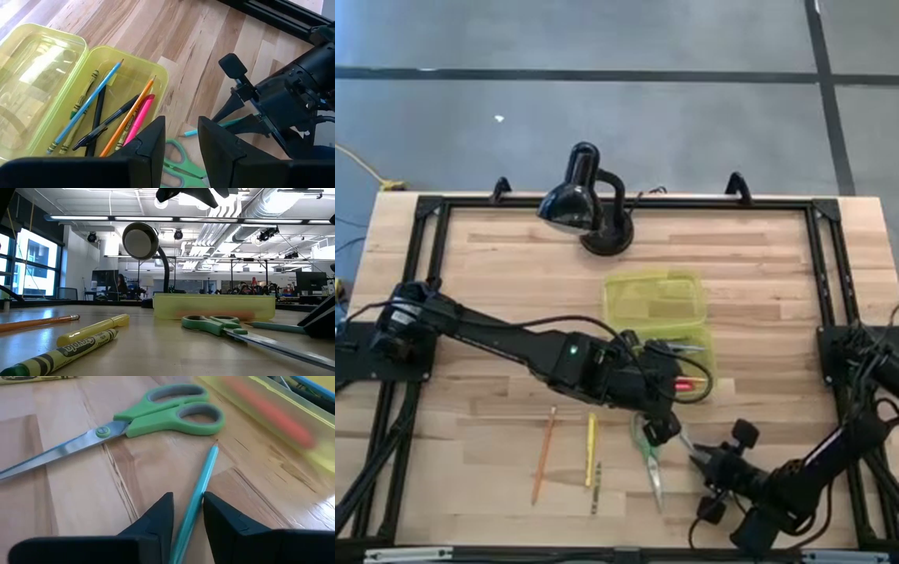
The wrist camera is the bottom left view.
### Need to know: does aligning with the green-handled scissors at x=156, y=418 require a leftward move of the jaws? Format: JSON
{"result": true}

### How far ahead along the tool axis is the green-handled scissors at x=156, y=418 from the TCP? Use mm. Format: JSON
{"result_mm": 50}

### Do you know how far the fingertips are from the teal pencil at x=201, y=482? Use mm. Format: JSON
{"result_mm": 14}

